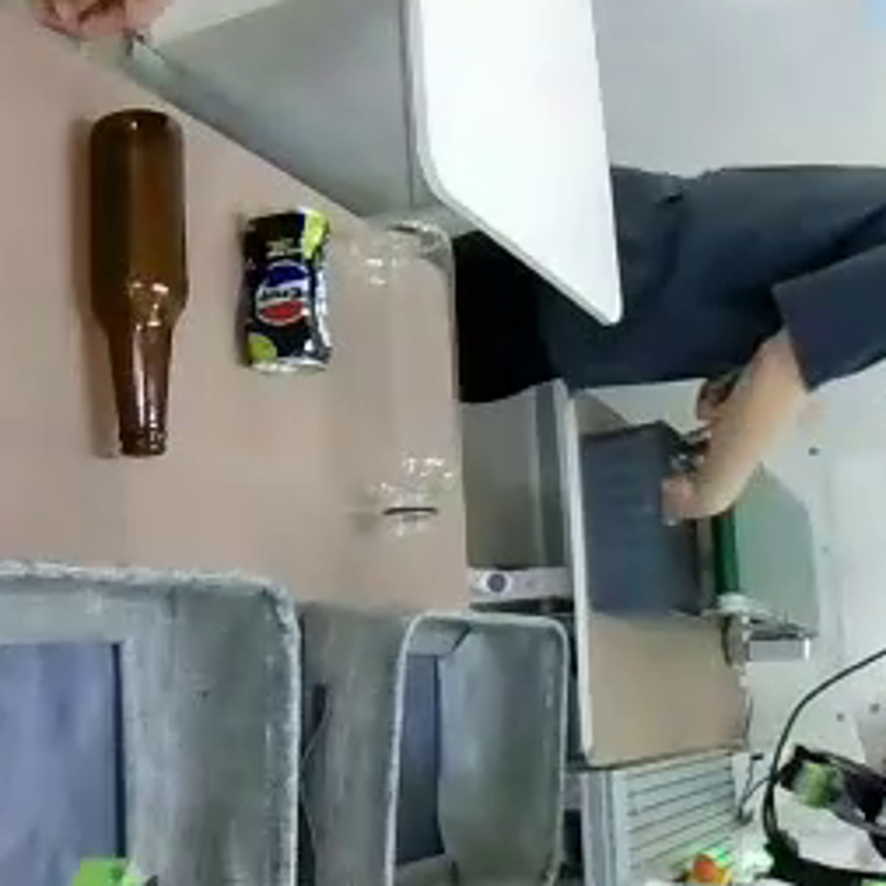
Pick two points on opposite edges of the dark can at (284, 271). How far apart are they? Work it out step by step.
True size ~ 10.3 cm
Edges: (283, 215), (288, 369)
Size in pixels = sqrt((288 - 283)**2 + (369 - 215)**2) = 154 px
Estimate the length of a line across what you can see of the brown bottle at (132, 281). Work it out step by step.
True size ~ 5.2 cm
Edges: (92, 281), (187, 281)
Size in pixels = 187 - 92 = 95 px
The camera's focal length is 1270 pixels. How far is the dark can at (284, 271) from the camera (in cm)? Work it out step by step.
Distance from the camera = focal length * true size / size in pixels = 1270 * 10.3 / 154 = 84.9 cm
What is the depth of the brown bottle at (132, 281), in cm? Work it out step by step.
Distance from the camera = focal length * true size / size in pixels = 1270 * 5.2 / 95 = 69.5 cm
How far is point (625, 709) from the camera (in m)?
2.15
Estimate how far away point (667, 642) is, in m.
2.41
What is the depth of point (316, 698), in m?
0.80
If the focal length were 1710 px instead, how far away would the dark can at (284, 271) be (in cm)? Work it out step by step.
Distance from the camera = focal length * true size / size in pixels = 1710 * 10.3 / 154 = 114.4 cm
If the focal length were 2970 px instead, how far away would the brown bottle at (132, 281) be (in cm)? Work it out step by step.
Distance from the camera = focal length * true size / size in pixels = 2970 * 5.2 / 95 = 162.6 cm
